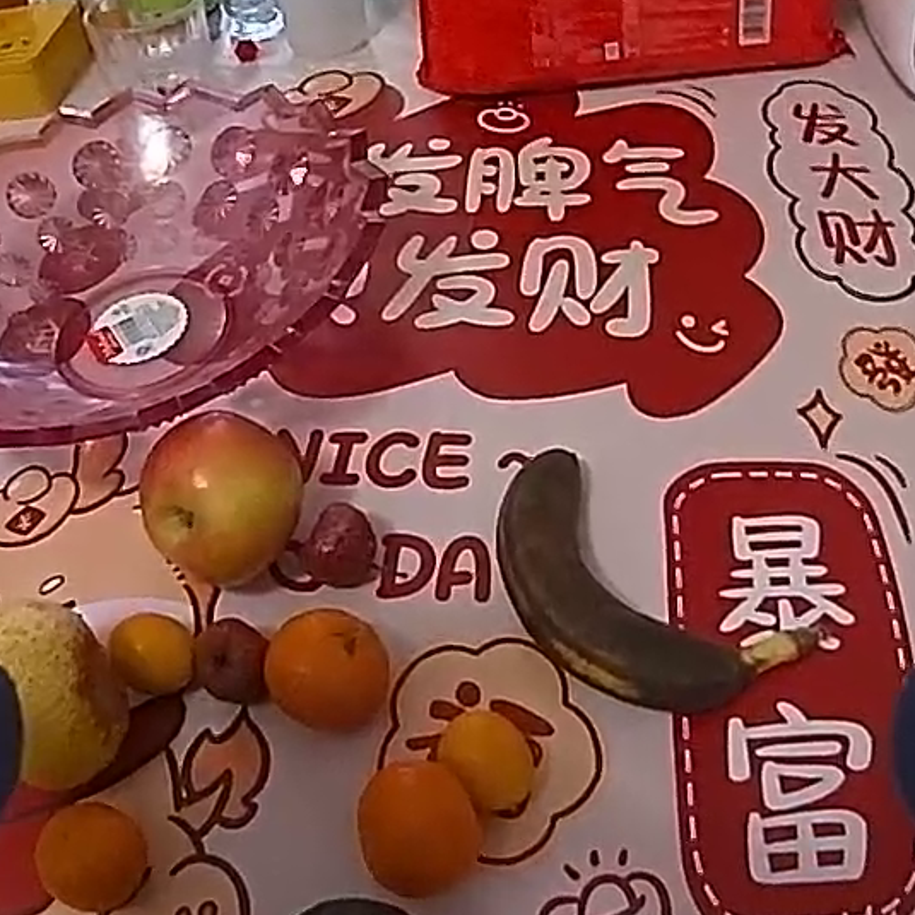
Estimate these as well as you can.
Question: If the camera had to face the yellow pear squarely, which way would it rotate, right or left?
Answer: Left

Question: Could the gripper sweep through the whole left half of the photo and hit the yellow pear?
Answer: Yes

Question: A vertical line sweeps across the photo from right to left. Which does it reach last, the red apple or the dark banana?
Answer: The red apple

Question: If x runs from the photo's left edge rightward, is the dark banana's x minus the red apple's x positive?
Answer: Yes

